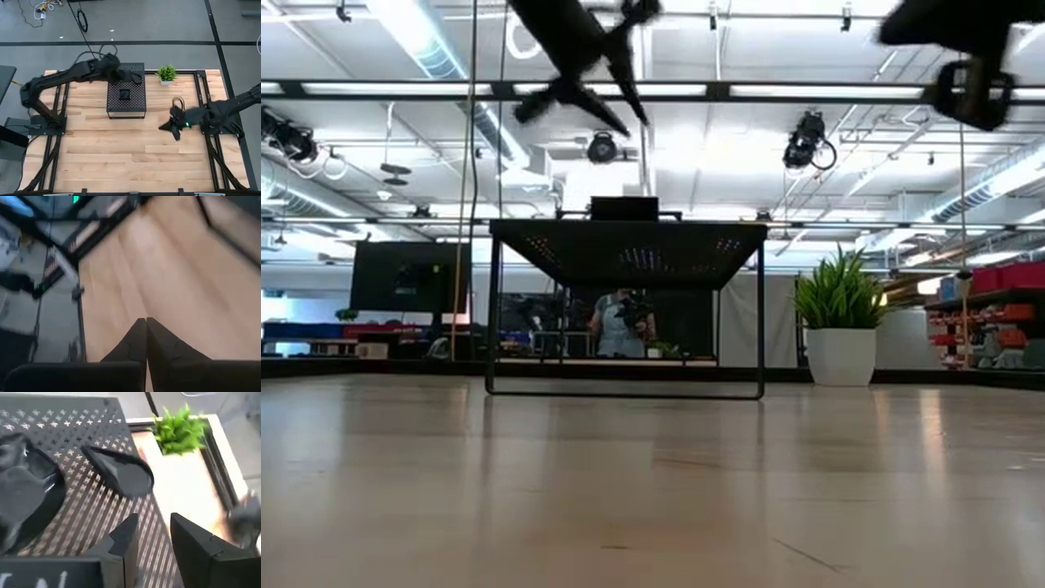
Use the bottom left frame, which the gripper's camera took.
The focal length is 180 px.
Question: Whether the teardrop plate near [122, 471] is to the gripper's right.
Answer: no

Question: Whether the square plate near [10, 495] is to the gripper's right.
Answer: no

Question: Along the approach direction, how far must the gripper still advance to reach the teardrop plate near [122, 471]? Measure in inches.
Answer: 4.5 inches

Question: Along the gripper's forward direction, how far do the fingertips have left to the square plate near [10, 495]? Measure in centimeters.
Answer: 5.2 centimeters

